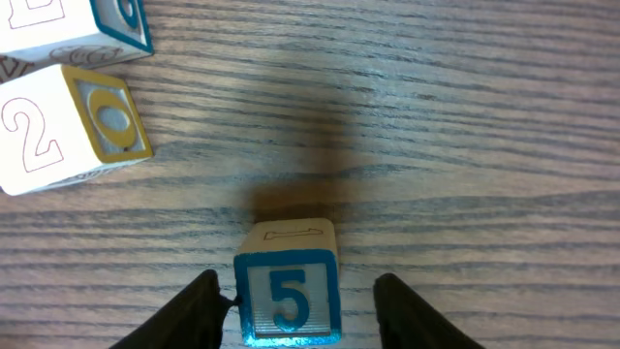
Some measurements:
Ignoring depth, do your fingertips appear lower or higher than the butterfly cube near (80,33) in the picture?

Lower.

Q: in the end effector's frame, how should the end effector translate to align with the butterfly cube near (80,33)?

Left 6 cm / up 7 cm.

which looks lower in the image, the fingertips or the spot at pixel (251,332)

The spot at pixel (251,332).

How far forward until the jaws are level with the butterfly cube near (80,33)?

2 cm.

